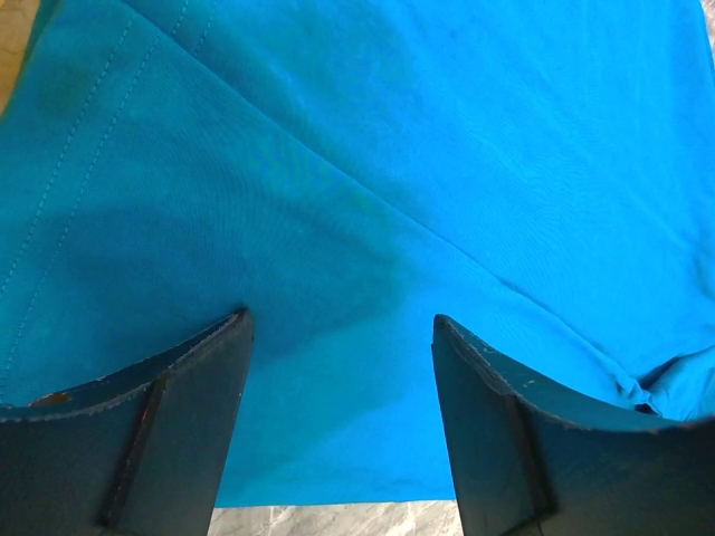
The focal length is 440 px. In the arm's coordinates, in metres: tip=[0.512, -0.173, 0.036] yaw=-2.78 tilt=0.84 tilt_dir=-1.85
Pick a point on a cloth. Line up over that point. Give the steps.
Cloth: at (351, 170)
Going straight down, the gripper lands at: (310, 306)
Offset right in the image ≈ 0.016 m
Offset up in the image ≈ 0.051 m
Image right, in the arm's axes = (cos(yaw), sin(yaw)) = (cos(-2.78), sin(-2.78)) = (-0.935, -0.354)
Image up, in the arm's axes = (-sin(yaw), cos(yaw)) = (0.354, -0.935)
Move = offset right × image right + offset up × image up = 0.016 × (-0.935, -0.354) + 0.051 × (0.354, -0.935) = (0.003, -0.053) m
New position = tip + move = (0.512, -0.173) + (0.003, -0.053) = (0.515, -0.226) m
Length of the move = √(0.003² + (-0.053)²) = 0.053 m
Lined up already (within 0.02 m)? 0.053 ≥ 0.02, so no
